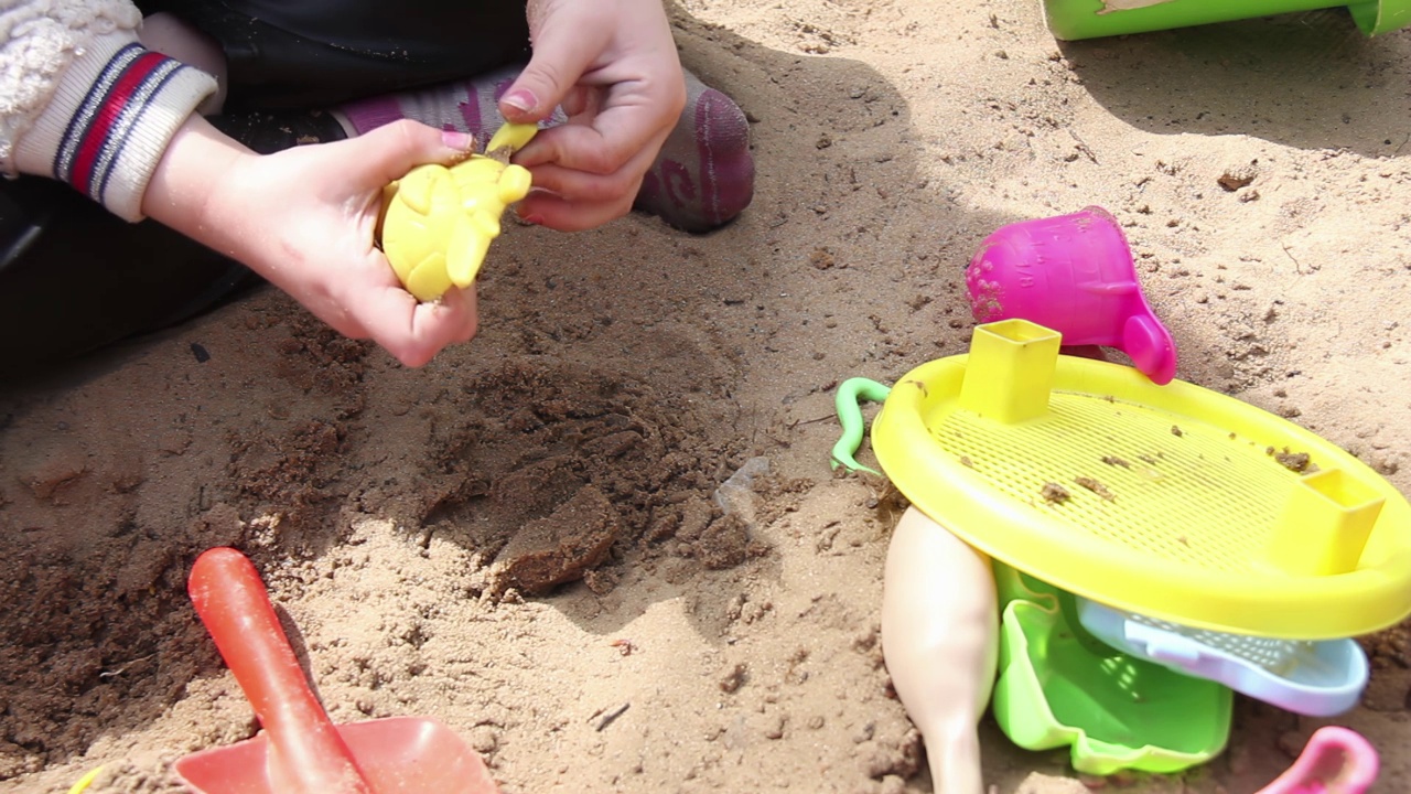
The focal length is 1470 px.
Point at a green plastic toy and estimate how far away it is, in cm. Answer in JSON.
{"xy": [1097, 689], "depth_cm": 47.5}
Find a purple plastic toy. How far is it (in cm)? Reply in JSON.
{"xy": [1072, 287], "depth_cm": 59.0}
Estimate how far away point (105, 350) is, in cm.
62.1
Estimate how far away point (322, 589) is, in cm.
53.6
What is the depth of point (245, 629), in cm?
49.2
